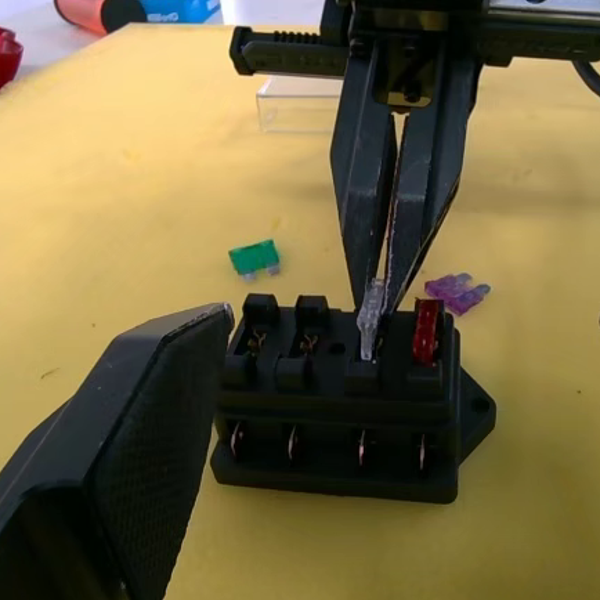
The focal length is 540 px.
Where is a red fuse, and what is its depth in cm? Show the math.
Pixel: (426, 307)
Edge pixels: (423, 365), (429, 300)
Size in pixels = sqrt((429 - 423)^2 + (365 - 300)^2) = 65 px
Real size ≈ 1.7 cm
Distance from the camera = focal length * real size / size in pixels = 540 * 1.7 / 65 = 14.1 cm
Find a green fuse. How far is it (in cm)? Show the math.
Pixel: (257, 257)
Edge pixels: (234, 267), (276, 255)
Size in pixels = sqrt((276 - 234)^2 + (267 - 255)^2) = 44 px
Real size ≈ 1.7 cm
Distance from the camera = focal length * real size / size in pixels = 540 * 1.7 / 44 = 20.9 cm
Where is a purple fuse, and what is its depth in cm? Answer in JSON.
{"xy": [454, 289], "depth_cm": 19.3}
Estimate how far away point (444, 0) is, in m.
0.132
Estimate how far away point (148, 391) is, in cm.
6.8
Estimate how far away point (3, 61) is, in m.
0.418
